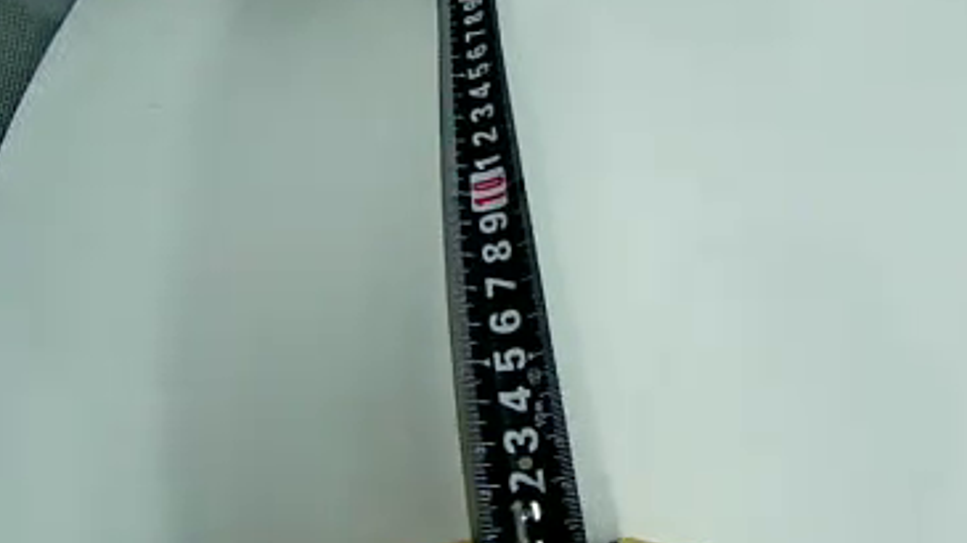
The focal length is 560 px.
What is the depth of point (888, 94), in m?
0.198
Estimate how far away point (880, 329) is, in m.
0.154
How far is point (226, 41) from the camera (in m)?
0.203
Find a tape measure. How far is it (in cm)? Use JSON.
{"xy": [517, 454], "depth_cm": 12.5}
